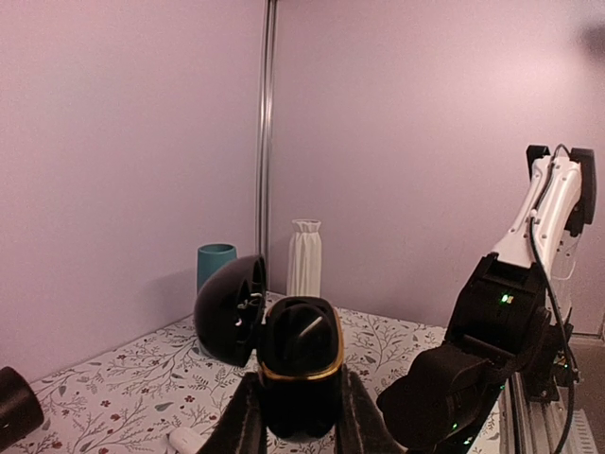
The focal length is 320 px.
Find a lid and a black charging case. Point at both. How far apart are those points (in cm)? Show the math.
Lid: at (230, 303), depth ~ 7.6 cm
Black charging case: at (299, 344), depth ~ 7.0 cm
Gap in the image plane ~ 1.9 cm
Depth gap = 7.6 - 7.0 = 0.6 cm
Straight-line distance = sqrt(gap in the image plane**2 + depth gap**2) = sqrt(1.9**2 + 0.6**2) = 2.0 cm
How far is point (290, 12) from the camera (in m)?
0.86
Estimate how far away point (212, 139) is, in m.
0.77
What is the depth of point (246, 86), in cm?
85.4
